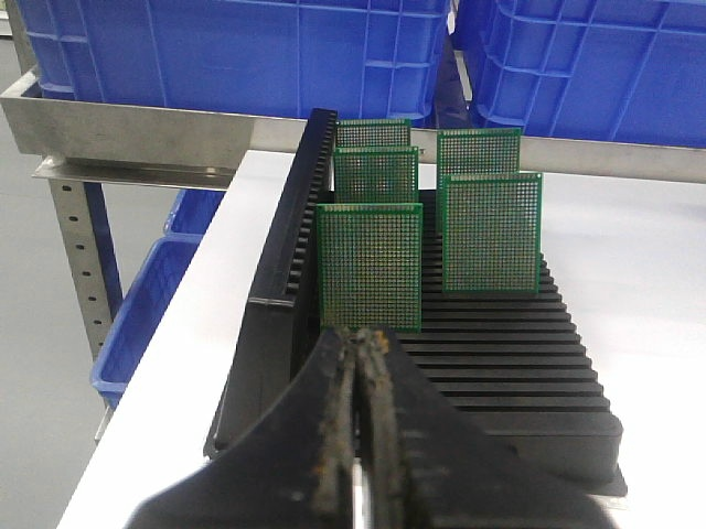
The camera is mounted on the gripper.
Taking pixel <314, 304> as the reference, how far behind it is pixel <237, 94> in depth? Answer in a sentence. -> The depth gap between pixel <314, 304> and the farther pixel <237, 94> is 25.5cm.
Taking pixel <613, 401> as the reference, how far behind it is pixel <170, 290> in depth? Answer in a sentence. -> The depth gap between pixel <613, 401> and the farther pixel <170, 290> is 72.1cm.
Taking pixel <643, 280> as the reference, how far behind it is pixel <503, 54> in depth? Answer in a sentence. -> The depth gap between pixel <643, 280> and the farther pixel <503, 54> is 10.8cm.
Judge whether pixel <341, 43> lies more than 28cm away from the camera. -> Yep
